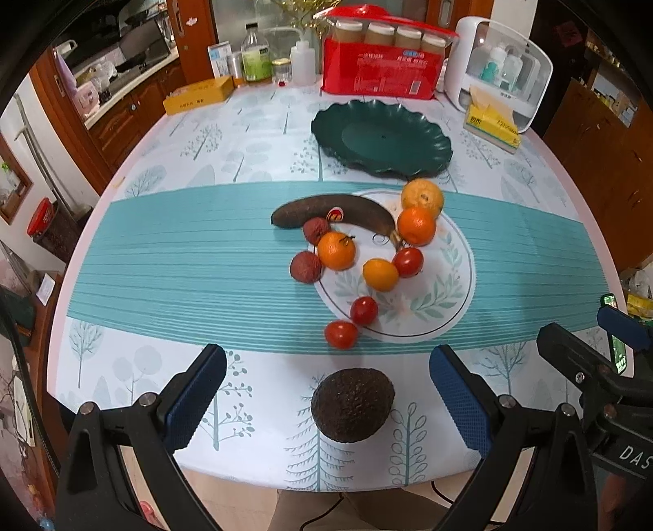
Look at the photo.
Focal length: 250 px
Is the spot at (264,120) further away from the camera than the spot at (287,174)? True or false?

True.

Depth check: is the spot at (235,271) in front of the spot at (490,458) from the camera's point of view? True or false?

False.

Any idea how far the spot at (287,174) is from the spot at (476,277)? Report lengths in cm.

About 28.9 cm.

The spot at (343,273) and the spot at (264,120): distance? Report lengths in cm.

About 36.8 cm.

